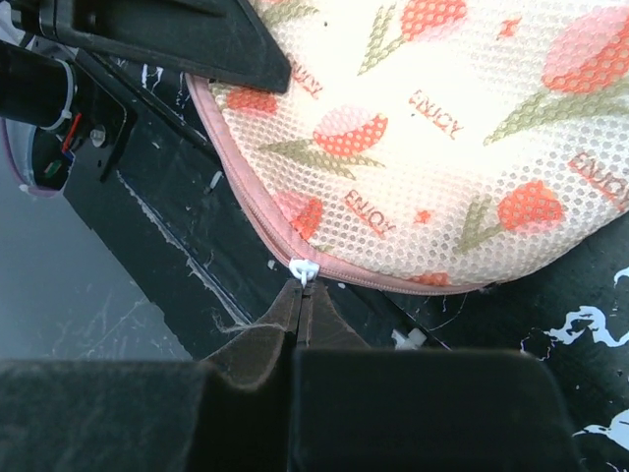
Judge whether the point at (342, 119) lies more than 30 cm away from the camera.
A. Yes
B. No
B
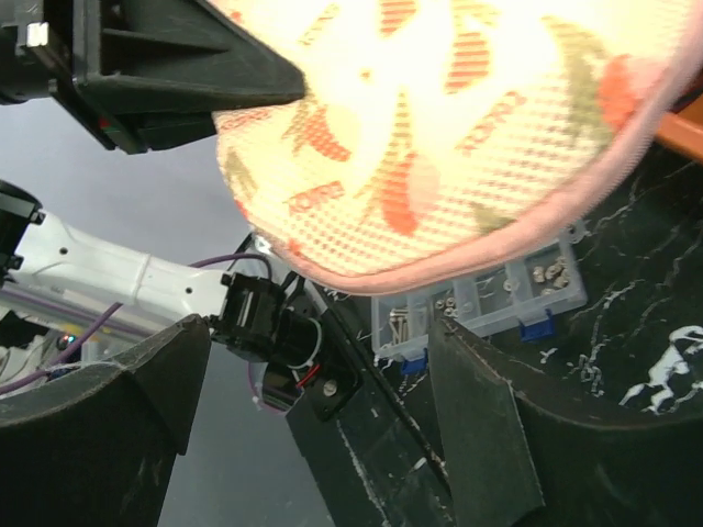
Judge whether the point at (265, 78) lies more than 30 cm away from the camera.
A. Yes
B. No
B
